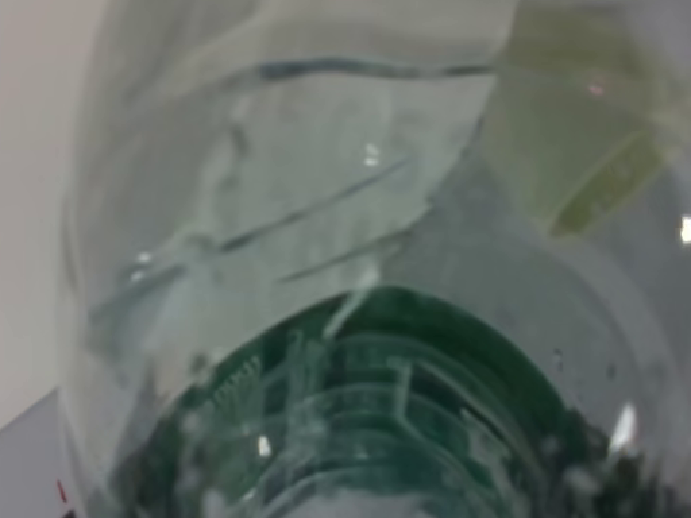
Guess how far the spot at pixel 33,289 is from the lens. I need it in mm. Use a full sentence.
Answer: Seen from the camera, the spot at pixel 33,289 lies at a depth of 317 mm.
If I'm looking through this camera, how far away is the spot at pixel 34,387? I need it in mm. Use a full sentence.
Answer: The spot at pixel 34,387 is at a depth of 386 mm.
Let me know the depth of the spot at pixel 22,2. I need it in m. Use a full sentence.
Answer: The spot at pixel 22,2 appears at a camera distance of 0.204 m.
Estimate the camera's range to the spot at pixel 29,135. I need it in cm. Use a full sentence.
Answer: Along the camera's viewing axis, the spot at pixel 29,135 is 24.3 cm out.
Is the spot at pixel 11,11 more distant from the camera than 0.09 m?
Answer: Yes.
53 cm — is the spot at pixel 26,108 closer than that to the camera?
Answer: Yes.
